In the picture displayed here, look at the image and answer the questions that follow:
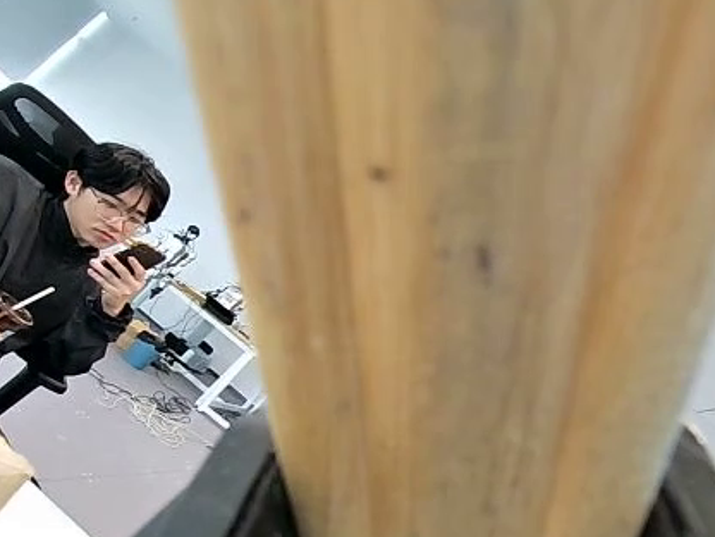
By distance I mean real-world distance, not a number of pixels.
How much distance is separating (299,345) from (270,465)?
2.0 centimetres

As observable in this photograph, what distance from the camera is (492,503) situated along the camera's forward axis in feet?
0.181

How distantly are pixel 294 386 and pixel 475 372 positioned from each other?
2.1 cm

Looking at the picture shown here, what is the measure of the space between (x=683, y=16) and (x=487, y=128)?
1.6 centimetres

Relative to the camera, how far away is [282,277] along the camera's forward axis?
0.056 m

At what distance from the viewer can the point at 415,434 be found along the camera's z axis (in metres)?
0.055

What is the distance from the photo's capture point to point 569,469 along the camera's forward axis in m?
0.052

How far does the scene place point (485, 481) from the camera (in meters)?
0.054

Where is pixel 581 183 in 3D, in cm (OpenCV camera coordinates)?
(1.8, -0.7, 4.2)

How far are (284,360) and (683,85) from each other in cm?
4.5

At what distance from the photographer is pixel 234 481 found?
2.57 inches

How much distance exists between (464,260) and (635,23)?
22 millimetres

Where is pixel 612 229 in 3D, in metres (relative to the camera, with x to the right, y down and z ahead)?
(0.022, -0.004, 0.044)

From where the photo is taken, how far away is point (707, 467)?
56 mm

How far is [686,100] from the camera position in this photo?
0.128 ft

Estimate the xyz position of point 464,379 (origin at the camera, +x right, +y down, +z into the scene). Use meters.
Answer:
(0.011, 0.011, 0.051)

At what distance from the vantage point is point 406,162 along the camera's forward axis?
0.044m

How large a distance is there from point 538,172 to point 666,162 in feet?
0.035
